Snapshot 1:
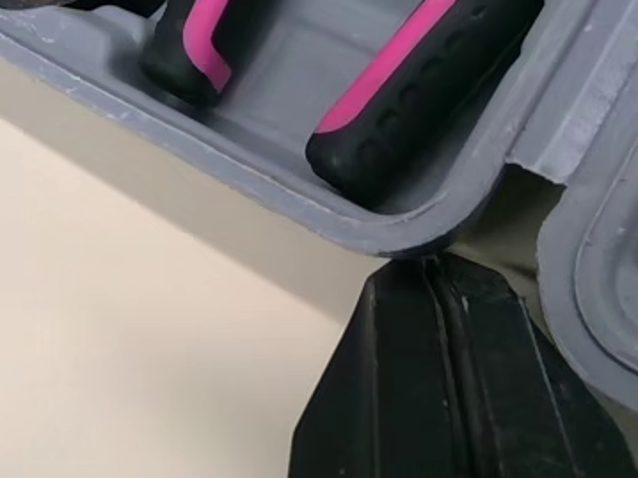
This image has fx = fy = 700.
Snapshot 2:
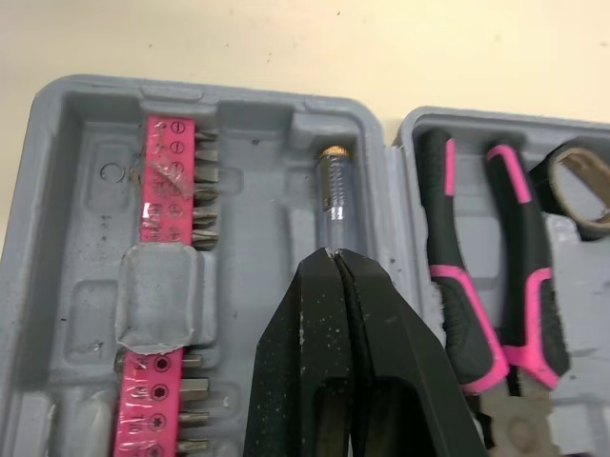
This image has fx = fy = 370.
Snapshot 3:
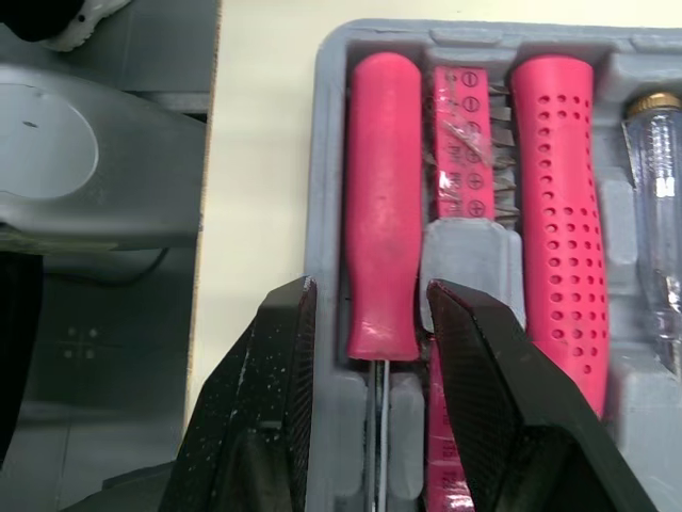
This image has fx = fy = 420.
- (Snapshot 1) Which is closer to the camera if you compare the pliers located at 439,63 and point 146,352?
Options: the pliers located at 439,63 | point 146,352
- the pliers located at 439,63
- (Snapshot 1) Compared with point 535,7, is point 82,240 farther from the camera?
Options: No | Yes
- Yes
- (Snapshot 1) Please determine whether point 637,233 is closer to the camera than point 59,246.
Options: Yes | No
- Yes
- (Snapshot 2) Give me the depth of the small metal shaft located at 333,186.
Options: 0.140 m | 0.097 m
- 0.140 m
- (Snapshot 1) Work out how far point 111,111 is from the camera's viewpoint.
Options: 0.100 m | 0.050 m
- 0.100 m
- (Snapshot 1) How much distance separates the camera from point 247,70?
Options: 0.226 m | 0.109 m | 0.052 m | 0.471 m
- 0.109 m
